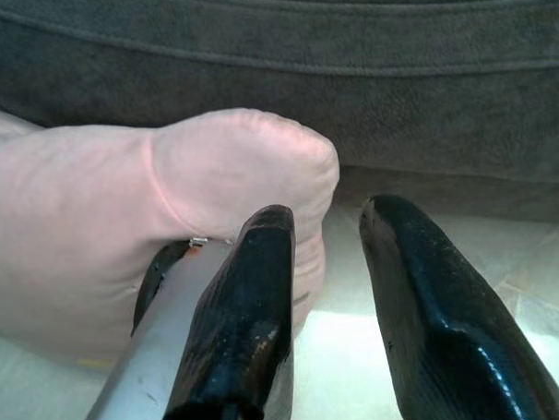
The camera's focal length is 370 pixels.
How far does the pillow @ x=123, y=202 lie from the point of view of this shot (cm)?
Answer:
approx. 26.2 cm
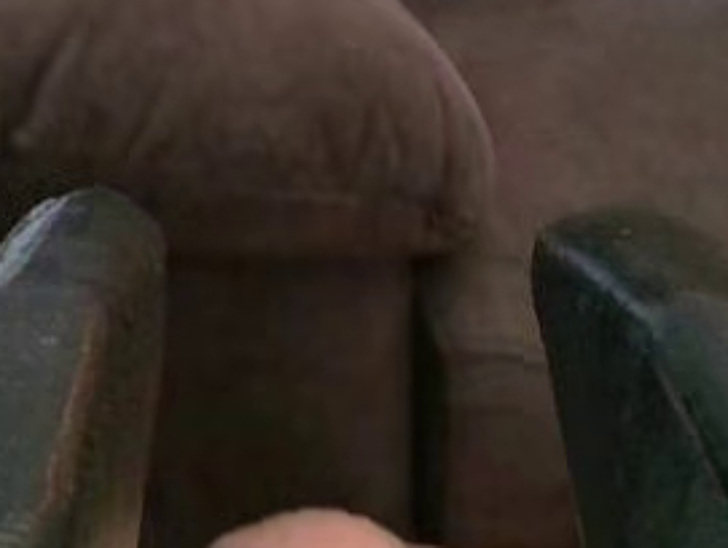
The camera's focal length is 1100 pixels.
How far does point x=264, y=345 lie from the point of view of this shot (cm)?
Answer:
approx. 45.7 cm
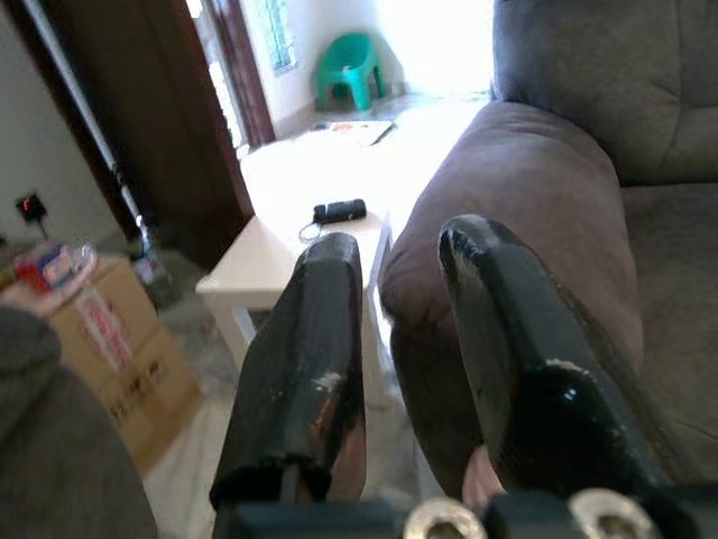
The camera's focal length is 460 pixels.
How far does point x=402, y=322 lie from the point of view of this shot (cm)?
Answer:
approx. 47.7 cm
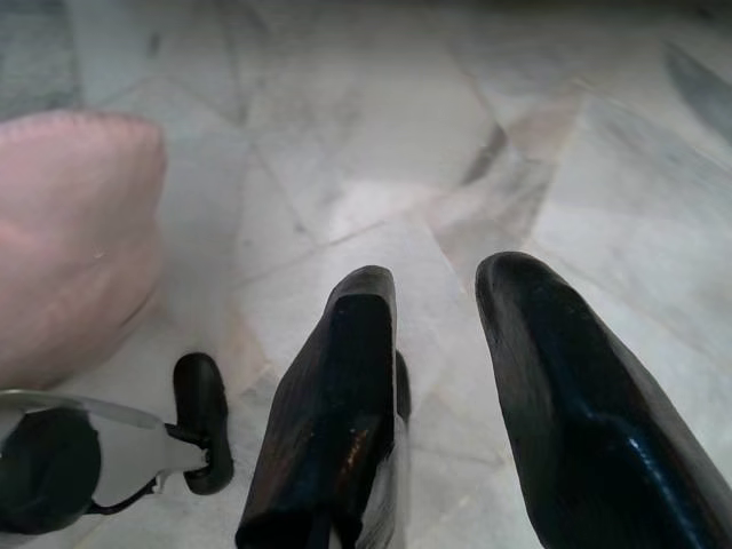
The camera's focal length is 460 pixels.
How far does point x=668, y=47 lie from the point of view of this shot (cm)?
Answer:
approx. 80.0 cm
